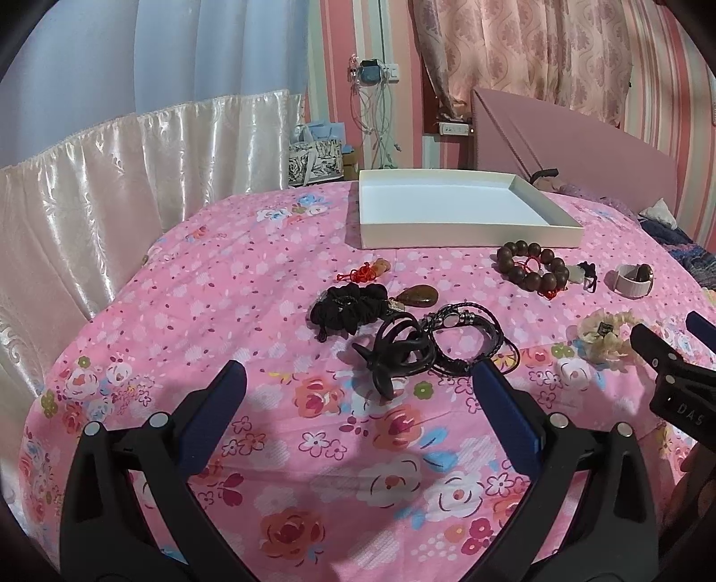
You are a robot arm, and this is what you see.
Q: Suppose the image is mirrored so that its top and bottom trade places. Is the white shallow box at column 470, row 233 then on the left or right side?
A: right
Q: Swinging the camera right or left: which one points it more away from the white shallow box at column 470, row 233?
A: left
